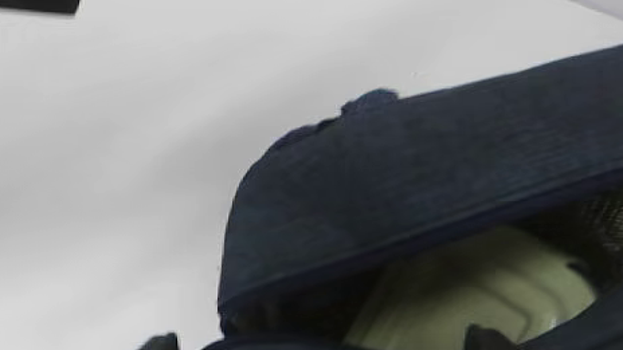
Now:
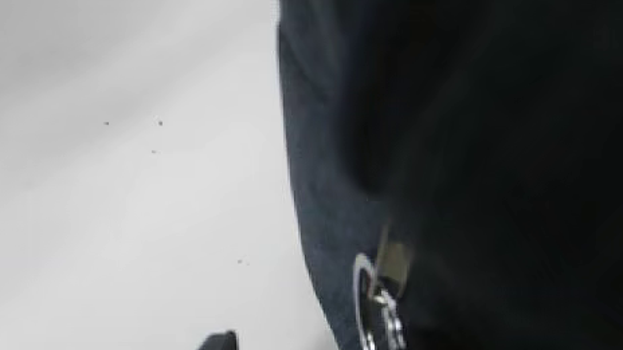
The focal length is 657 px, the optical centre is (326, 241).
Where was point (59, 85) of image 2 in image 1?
[182, 233]
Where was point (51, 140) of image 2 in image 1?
[173, 267]
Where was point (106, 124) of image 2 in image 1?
[203, 261]
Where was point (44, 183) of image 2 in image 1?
[167, 293]
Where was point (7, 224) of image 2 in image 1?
[146, 314]
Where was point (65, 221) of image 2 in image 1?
[174, 317]
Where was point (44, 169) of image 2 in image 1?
[168, 285]
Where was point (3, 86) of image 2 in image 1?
[152, 229]
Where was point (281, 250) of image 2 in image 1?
out of view
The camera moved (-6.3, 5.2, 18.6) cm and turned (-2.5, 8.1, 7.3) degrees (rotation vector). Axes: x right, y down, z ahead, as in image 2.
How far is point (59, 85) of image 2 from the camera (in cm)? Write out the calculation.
In image 1: (182, 233)
Lens distortion: small
With the camera's turn undone = (182, 233) rotated by (2.5, -8.1, -7.3) degrees = (79, 229)
Disparity in y = 229 - 85 = 144 px
Pixels from centre = 229 - 241 = -12 px
Depth = (focal length * move down - pixels from centre * move ahead) / disparity = (657 * 5.2 - (-12) * 18.6) / 144 = (3416.4 - (-223.2)) / 144 = 3639.6 / 144 = 25.3 cm
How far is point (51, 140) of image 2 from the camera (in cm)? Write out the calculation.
In image 1: (173, 267)
Lens distortion: small
With the camera's turn undone = (173, 267) rotated by (2.5, -8.1, -7.3) degrees = (75, 265)
Disparity in y = 265 - 140 = 125 px
Pixels from centre = 265 - 241 = 24 px
Depth = (focal length * move down - pixels from centre * move ahead) / disparity = (657 * 5.2 - 24 * 18.6) / 125 = (3416.4 - 446.4) / 125 = 2970 / 125 = 23.8 cm
